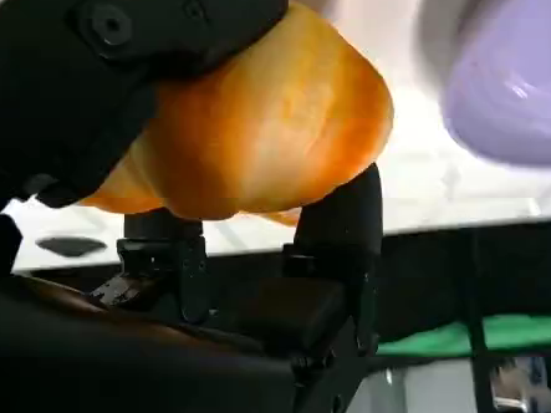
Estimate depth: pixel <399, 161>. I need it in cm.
~29.5 centimetres
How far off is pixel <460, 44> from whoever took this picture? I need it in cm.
~17.0 centimetres
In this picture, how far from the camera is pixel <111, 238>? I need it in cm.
~40.9 centimetres
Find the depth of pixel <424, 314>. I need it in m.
~0.737 metres
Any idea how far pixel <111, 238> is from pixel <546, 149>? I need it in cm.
~32.5 centimetres
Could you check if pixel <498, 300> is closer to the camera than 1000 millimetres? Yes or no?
yes
